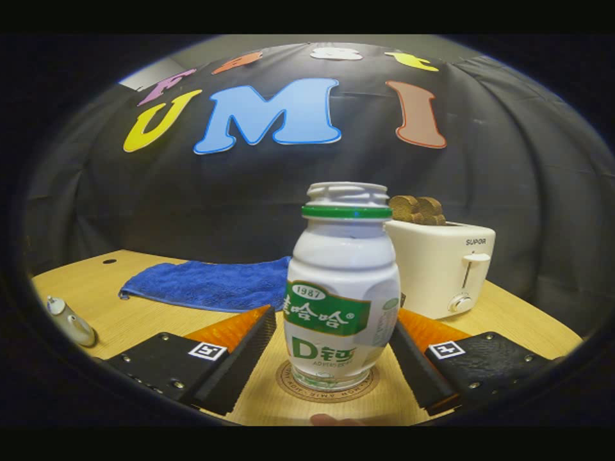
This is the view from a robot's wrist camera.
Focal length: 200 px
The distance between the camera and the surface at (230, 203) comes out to 40.9 cm.
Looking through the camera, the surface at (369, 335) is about 8.0 cm away.
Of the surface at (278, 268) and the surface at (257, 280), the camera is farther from the surface at (278, 268).
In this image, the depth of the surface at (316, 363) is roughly 8.3 cm.
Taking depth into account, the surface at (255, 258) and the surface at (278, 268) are 11.2 cm apart.
